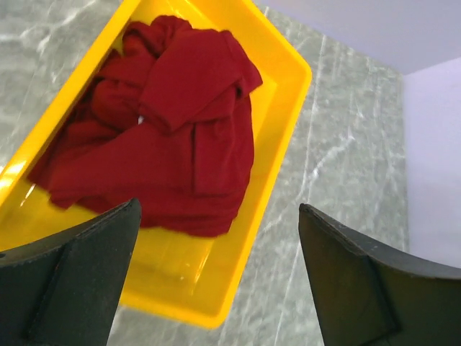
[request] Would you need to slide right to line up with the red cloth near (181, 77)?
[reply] no
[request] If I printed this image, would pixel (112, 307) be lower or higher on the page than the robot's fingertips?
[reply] lower
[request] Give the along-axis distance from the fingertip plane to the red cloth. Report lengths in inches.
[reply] 6.6
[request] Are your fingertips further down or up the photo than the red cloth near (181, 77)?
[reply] down
